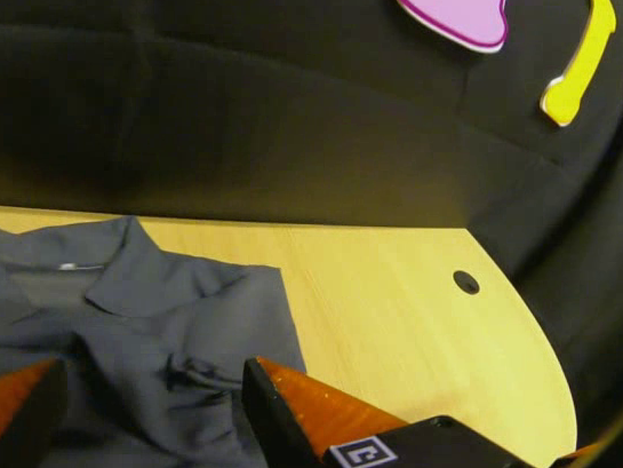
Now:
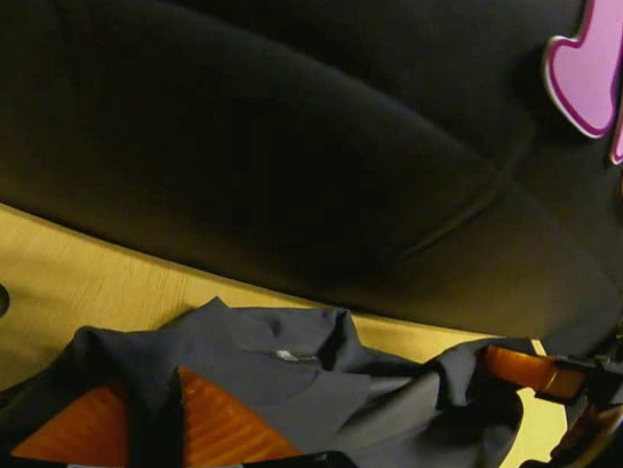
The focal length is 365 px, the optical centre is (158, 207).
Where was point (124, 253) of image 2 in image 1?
out of view
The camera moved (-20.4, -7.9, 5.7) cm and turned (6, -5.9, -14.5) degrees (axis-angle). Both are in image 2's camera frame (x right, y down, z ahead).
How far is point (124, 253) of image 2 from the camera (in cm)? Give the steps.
In image 1: out of view, so can't triangulate
Depth ≈ 38.4 cm
